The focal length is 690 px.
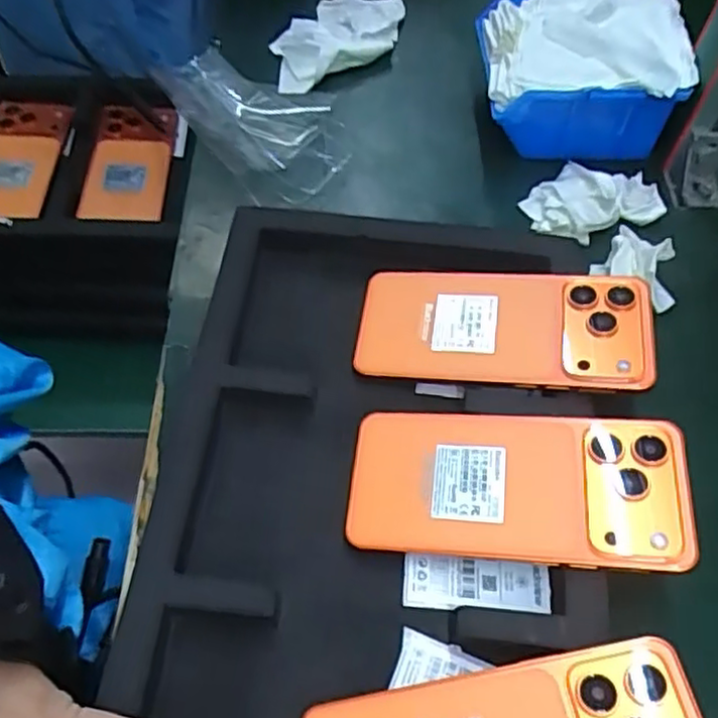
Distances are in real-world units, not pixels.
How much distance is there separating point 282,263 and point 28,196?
1.135 feet

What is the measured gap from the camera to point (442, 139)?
20.85 inches

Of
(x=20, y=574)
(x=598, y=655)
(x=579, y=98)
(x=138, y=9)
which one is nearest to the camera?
(x=20, y=574)

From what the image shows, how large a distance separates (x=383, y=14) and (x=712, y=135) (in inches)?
10.99

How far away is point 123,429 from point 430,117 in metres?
0.383

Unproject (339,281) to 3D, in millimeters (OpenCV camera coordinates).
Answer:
(-12, -48, 430)

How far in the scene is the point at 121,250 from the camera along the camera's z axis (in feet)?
1.972

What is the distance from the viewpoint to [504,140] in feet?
1.637

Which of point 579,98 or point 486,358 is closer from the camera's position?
point 486,358

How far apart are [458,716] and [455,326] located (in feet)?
0.670

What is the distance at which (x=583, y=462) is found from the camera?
347mm

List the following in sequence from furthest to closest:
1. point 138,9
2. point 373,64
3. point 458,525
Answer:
point 138,9
point 373,64
point 458,525

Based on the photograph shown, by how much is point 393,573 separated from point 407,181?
27.4cm

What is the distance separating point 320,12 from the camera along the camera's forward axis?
58.4cm

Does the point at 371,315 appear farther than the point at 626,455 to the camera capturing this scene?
Yes

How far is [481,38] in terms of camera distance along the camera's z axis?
1.710 feet

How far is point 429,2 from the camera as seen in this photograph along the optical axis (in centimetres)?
60.7

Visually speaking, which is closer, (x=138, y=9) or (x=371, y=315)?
(x=371, y=315)

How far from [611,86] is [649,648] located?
0.352 metres

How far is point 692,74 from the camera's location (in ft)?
1.506

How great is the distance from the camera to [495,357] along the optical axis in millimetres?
389

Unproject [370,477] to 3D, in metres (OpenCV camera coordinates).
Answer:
(0.006, 0.062, 0.361)

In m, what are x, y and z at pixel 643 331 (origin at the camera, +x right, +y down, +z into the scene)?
(0.155, -0.015, 0.375)
